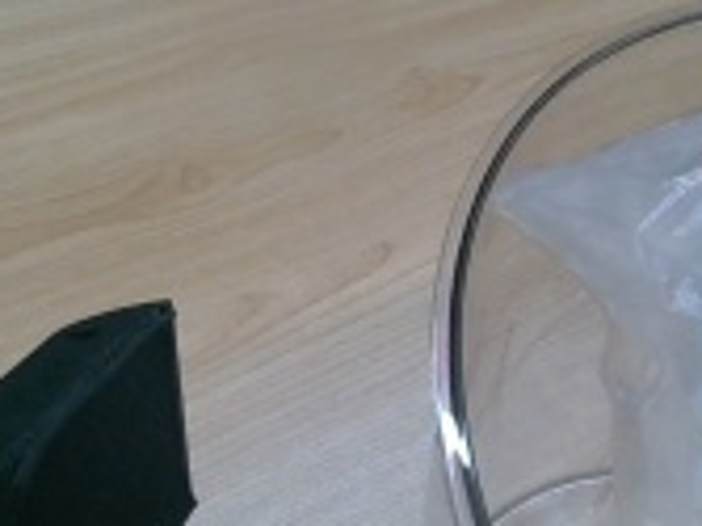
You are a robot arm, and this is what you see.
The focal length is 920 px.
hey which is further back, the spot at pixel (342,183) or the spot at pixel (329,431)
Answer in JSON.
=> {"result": "spot at pixel (342,183)"}
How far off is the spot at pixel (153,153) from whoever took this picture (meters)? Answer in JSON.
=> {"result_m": 0.340}
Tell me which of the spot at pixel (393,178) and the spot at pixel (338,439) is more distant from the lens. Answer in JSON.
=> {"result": "spot at pixel (393,178)"}
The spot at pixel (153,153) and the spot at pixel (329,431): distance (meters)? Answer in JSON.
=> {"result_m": 0.130}
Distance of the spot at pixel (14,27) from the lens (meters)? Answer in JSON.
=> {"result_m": 0.378}
